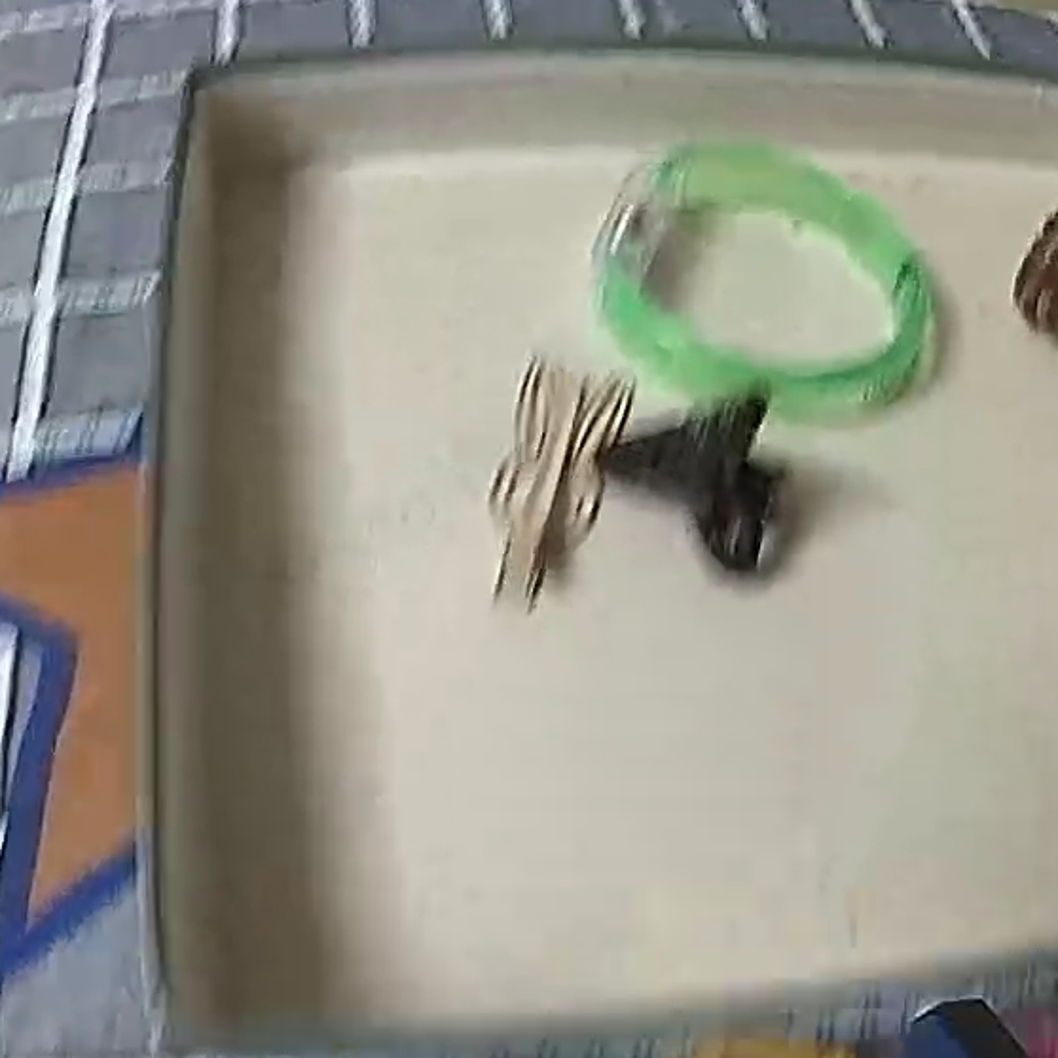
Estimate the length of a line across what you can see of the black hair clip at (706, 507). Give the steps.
Actual size ≈ 2.9 cm
Edges: (678, 419), (727, 571)
Size in pixels = √((727 − 678)² + (571 − 419)²) = 160 px
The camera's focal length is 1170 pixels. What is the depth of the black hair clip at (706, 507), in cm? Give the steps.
Depth = focal length × actual size / size in pixels = 1170 × 2.9 / 160 = 21.2 cm
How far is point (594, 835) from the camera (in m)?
0.19
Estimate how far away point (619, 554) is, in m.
0.21
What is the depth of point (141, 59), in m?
0.30
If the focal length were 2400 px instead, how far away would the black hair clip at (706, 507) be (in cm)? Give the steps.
Depth = focal length × actual size / size in pixels = 2400 × 2.9 / 160 = 43.5 cm
